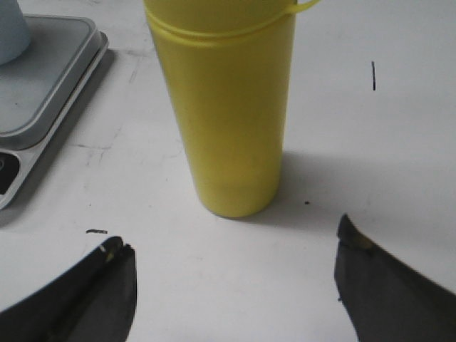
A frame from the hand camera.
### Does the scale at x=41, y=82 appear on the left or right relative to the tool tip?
left

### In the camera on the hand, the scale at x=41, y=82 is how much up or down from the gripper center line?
up by 1.2 inches

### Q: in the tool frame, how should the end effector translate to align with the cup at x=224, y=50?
left by 0.2 inches, then up by 2.5 inches

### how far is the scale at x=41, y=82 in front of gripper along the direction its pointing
about 7.6 inches

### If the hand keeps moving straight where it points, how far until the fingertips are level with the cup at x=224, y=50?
about 1.6 inches

